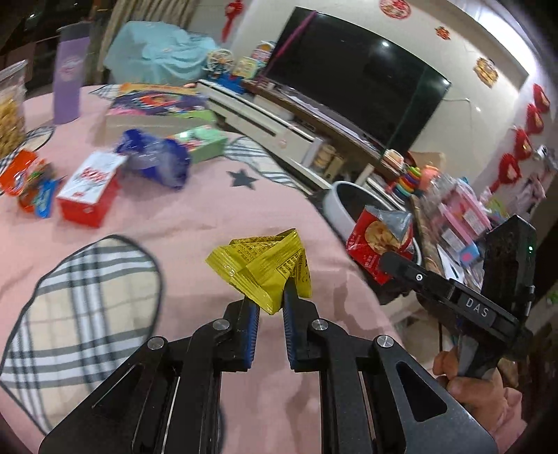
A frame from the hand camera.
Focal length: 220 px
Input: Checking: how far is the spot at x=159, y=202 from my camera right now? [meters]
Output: about 0.207 metres
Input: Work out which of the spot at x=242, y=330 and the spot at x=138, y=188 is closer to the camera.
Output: the spot at x=242, y=330
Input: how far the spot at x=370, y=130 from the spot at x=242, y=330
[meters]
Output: about 1.466 metres
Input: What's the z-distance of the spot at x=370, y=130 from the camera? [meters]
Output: about 1.180 metres
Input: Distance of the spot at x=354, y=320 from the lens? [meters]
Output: about 0.203 metres
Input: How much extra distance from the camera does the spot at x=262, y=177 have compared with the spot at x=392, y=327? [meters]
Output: about 0.103 metres
